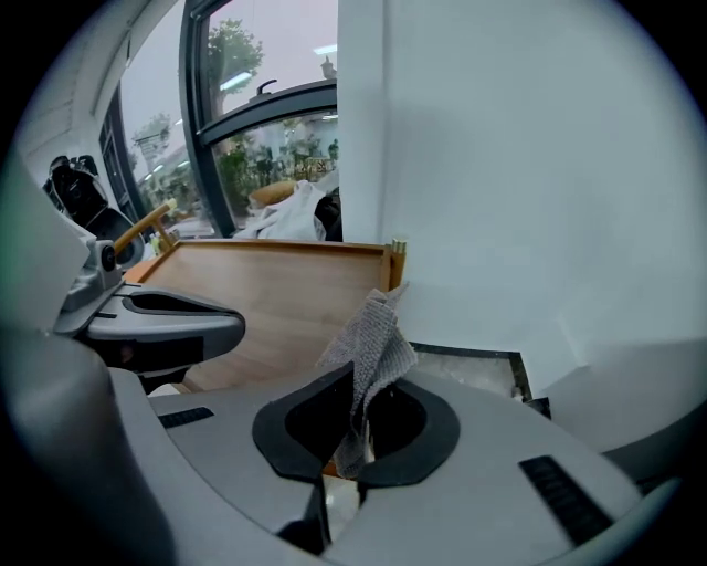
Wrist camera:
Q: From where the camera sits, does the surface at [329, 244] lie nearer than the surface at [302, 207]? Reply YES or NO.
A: YES
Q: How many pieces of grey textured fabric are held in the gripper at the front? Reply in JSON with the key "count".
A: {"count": 1}
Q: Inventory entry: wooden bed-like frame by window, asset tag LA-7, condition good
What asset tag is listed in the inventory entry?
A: Asset tag LA-7
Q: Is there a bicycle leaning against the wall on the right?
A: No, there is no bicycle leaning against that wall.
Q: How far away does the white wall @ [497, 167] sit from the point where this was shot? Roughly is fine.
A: 262 mm
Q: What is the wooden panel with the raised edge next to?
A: The wooden panel is next to the white wall, below the window.
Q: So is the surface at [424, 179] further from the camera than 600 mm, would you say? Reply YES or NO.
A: NO
